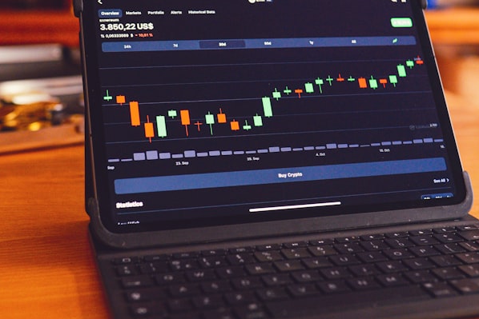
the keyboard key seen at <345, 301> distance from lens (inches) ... 22.9
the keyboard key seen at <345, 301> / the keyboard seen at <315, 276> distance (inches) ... 1.1
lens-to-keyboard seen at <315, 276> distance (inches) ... 23.8
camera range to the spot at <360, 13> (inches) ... 28.9
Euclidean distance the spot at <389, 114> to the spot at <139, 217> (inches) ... 7.0
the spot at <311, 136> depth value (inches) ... 27.4
